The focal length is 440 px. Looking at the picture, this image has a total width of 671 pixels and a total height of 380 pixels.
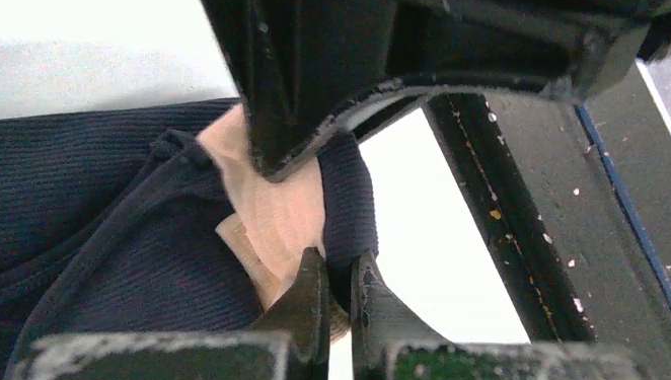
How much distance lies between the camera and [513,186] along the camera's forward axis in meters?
0.22

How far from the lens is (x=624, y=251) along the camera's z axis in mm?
228

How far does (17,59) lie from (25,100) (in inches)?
0.62

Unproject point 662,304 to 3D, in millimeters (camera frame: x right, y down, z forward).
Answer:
(178, 62, 227)

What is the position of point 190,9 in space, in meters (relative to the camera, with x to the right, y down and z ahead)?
(-0.060, -0.074, 0.184)

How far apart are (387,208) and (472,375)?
0.527 feet

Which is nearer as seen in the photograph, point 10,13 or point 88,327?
point 88,327

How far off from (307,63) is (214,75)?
8.5 cm

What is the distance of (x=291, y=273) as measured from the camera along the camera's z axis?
0.14 m

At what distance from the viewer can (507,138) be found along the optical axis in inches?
8.65

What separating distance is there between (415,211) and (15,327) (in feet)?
0.49

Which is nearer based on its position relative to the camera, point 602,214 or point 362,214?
point 362,214

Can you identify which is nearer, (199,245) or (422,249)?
(199,245)

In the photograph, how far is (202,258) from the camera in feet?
0.49

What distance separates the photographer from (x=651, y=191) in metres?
0.24

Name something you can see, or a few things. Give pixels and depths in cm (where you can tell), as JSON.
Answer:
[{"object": "navy cloth", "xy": [70, 217], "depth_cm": 14.3}, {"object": "beige band", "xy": [277, 207]}]

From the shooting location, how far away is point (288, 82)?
0.12 m

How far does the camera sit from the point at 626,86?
0.833 ft
